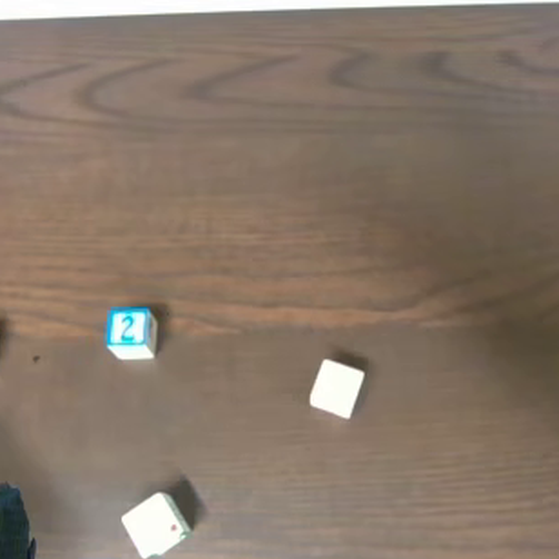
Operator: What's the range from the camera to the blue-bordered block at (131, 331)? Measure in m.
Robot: Approx. 0.433 m
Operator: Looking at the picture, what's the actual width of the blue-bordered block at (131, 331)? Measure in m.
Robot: Approx. 0.037 m
